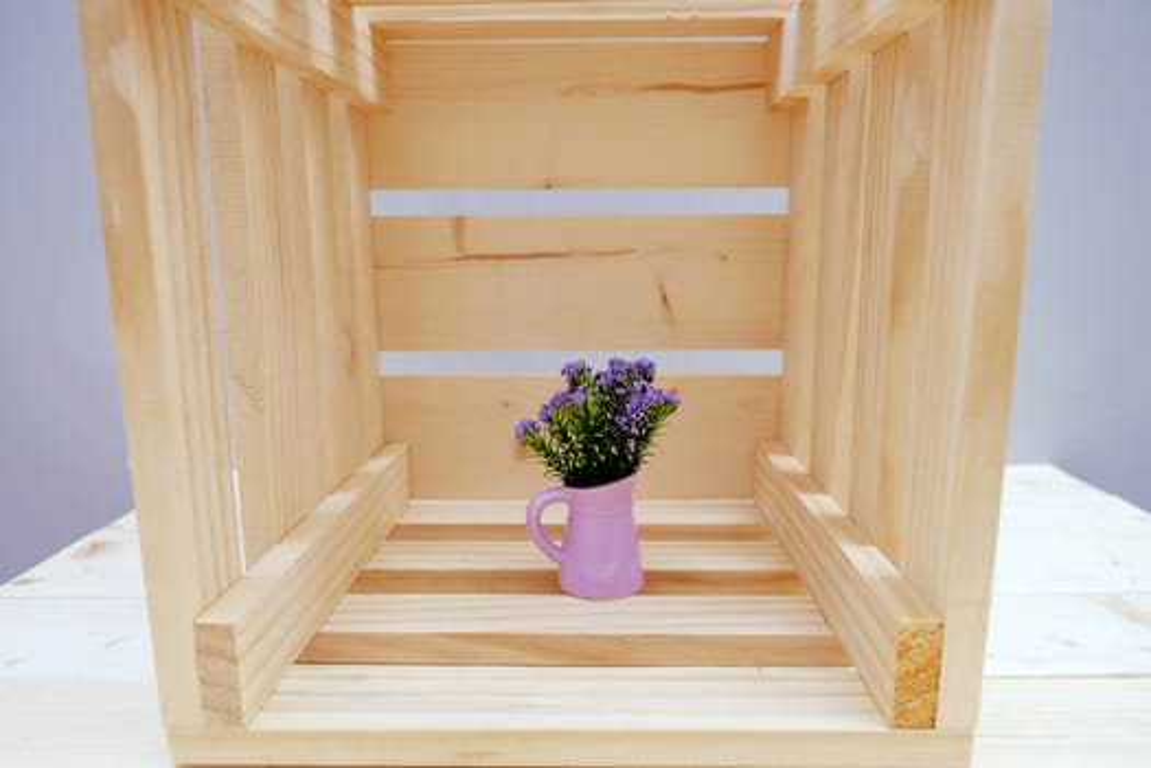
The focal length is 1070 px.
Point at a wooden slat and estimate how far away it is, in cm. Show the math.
Pixel: (577, 633)
Opposite edges: (318, 633), (832, 633)
Size in the image = 832 - 318 = 514 px
True size ≈ 27.5 cm
Depth = focal length * true size / size in the image = 1070 * 27.5 / 514 = 57.2 cm
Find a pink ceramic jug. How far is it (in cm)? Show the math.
Pixel: (593, 538)
Opposite edges: (566, 486), (617, 595)
Size in the image = sqrt((617 - 566)^2 + (595 - 486)^2) = 120 px
True size ≈ 6.9 cm
Depth = focal length * true size / size in the image = 1070 * 6.9 / 120 = 61.5 cm
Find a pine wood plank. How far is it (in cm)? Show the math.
Pixel: (902, 297)
Opposite edges: (884, 551), (924, 25)
Size in the image = sqrt((924 - 884)^2 + (551 - 25)^2) = 528 px
True size ≈ 26.7 cm
Depth = focal length * true size / size in the image = 1070 * 26.7 / 528 = 54.1 cm
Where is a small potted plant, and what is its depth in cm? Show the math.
Pixel: (597, 470)
Opposite edges: (584, 597), (612, 358)
Size in the image = sqrt((612 - 584)^2 + (597 - 358)^2) = 241 px
True size ≈ 13.7 cm
Depth = focal length * true size / size in the image = 1070 * 13.7 / 241 = 60.8 cm
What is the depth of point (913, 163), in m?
0.525
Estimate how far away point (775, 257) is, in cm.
74.6
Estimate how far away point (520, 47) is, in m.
0.722
